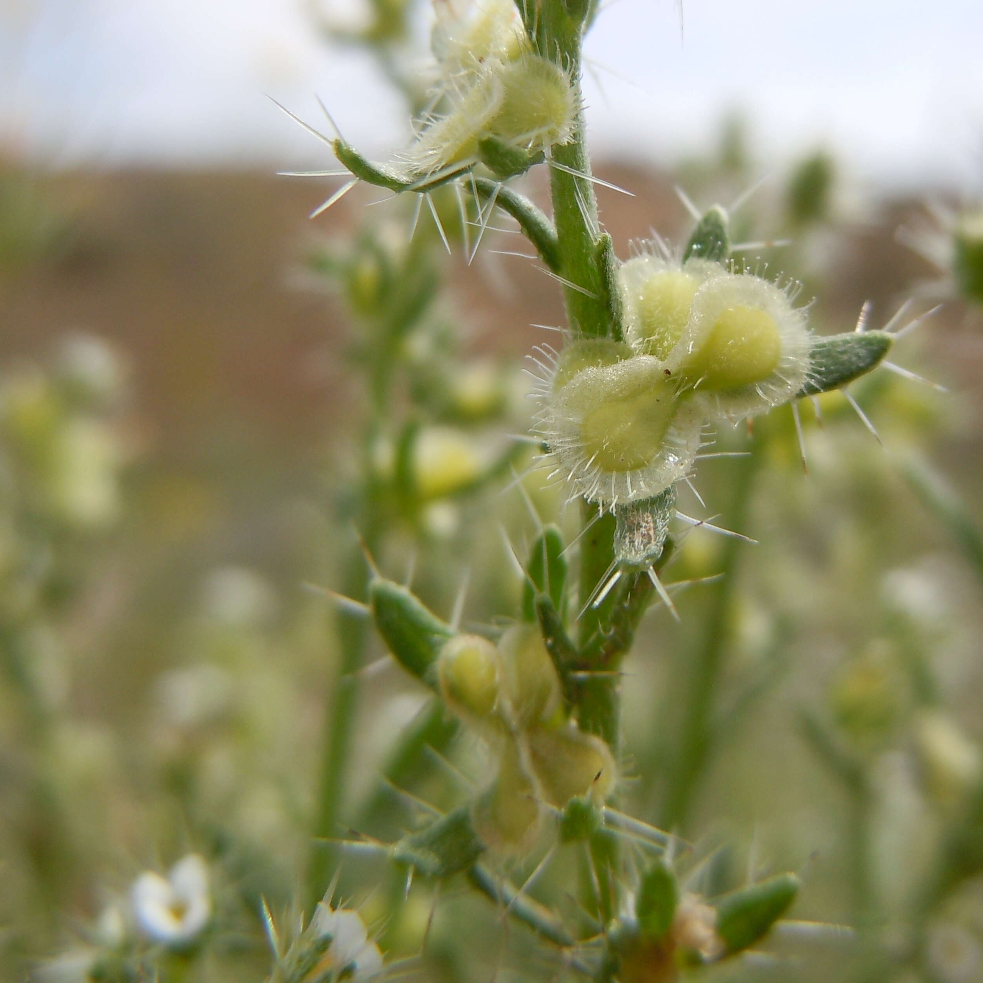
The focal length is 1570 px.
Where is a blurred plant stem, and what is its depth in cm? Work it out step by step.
Pixel: (710, 647)
Endpoints: (670, 829), (754, 435)
Span in the image = √((754 - 670)² + (829 - 435)²) = 403 px
Real span ≈ 1.4 cm
Distance from the camera = focal length × real span / span in the image = 1570 × 1.4 / 403 = 5.5 cm
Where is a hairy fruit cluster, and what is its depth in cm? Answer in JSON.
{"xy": [670, 376], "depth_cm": 2.9}
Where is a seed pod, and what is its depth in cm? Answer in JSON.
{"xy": [618, 425], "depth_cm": 2.9}
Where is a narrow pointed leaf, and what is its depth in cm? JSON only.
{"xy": [843, 359], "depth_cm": 2.9}
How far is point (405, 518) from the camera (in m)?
0.050
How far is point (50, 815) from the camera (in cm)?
7.0
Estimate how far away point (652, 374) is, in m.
0.029
